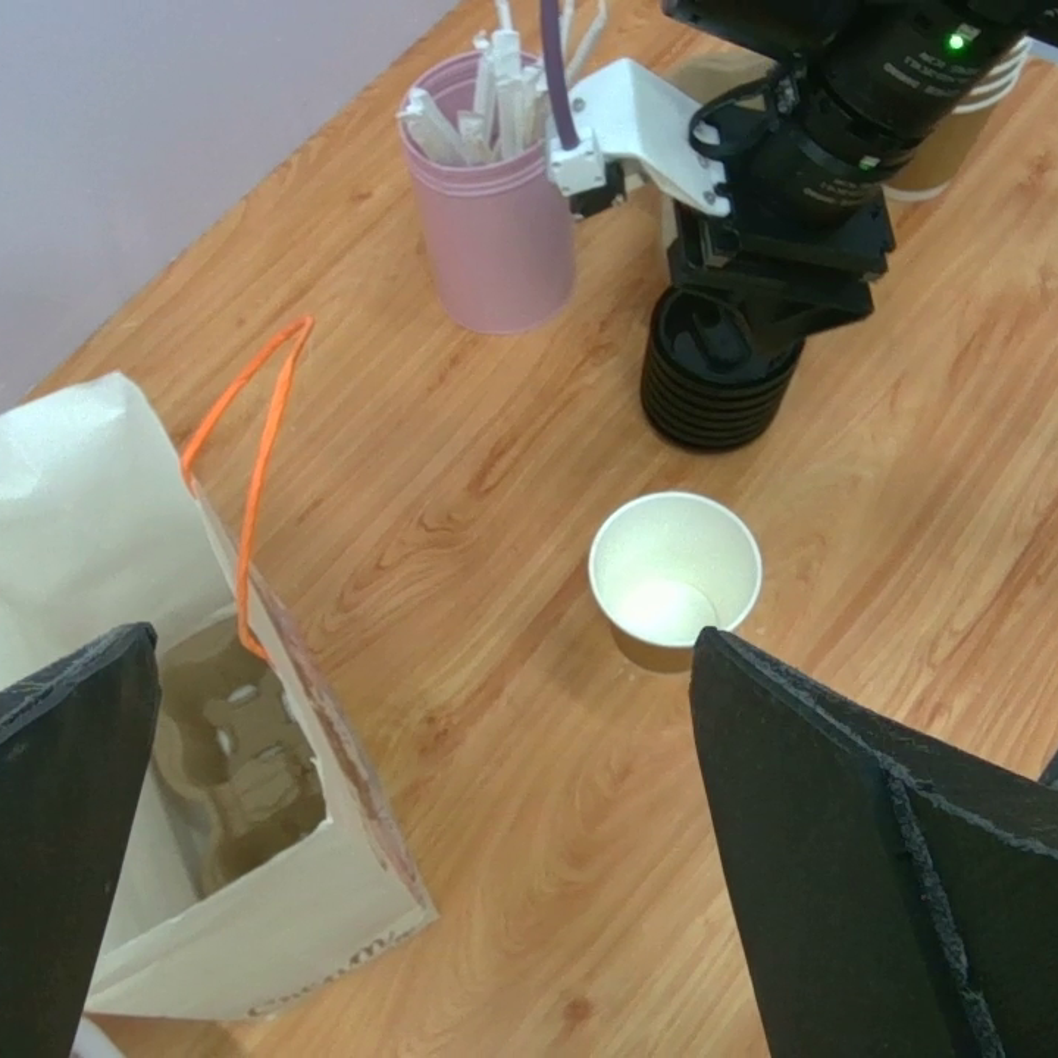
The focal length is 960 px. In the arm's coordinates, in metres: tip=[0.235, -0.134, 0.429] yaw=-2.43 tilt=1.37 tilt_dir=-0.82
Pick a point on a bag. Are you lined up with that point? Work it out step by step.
Bag: pixel (56, 541)
Going straight down, the gripper lands at: (574, 937)
Offset right in the image ~ -0.219 m
Offset up in the image ~ 0.155 m
Image right, in the arm's axes = (cos(yaw), sin(yaw)) = (cos(-2.43), sin(-2.43)) = (-0.757, -0.653)
Image up, in the arm's axes = (-sin(yaw), cos(yaw)) = (0.653, -0.757)
Move = offset right * image right + offset up * image up = -0.219 * (-0.757, -0.653) + 0.155 * (0.653, -0.757) = (0.267, 0.026) m
Goal = tip + move = (0.235, -0.134) + (0.267, 0.026) = (0.502, -0.108) m
Distance to move = sqrt(0.267**2 + 0.026**2) = 0.268 m
Lined up (within 0.02 m)? 0.268 >= 0.02, so no
